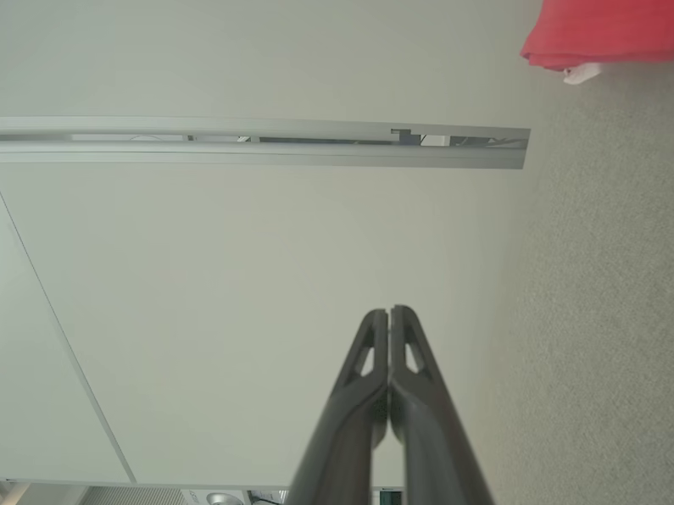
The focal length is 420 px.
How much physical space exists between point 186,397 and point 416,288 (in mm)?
621

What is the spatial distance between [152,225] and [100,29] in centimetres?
33.3

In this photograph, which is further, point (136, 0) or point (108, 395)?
point (108, 395)

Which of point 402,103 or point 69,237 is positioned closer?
point 402,103

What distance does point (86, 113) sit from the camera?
2.553 ft

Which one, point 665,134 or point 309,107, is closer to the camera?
point 665,134

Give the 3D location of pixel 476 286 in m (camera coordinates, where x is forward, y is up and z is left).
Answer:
(0.833, -0.070, -0.284)

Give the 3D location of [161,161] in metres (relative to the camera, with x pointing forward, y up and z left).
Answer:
(0.808, 0.163, 0.316)

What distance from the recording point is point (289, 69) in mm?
724

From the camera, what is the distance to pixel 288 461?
108.6cm

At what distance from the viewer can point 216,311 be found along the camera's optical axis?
926mm

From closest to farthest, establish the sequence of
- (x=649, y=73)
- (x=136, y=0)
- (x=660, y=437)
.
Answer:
(x=660, y=437) → (x=649, y=73) → (x=136, y=0)

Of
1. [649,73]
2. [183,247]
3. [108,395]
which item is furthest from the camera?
[108,395]

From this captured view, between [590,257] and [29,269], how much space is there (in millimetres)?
984

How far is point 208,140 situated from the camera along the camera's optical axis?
0.79 m

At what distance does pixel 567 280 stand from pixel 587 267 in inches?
1.04

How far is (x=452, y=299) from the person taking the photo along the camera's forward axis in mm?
851

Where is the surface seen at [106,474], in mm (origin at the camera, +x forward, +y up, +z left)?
(1143, -599, 620)

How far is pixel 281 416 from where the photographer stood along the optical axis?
3.385 feet

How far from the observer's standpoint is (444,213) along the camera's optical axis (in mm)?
786

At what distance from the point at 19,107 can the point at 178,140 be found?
260 millimetres

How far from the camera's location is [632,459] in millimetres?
199

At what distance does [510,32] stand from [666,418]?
647 millimetres
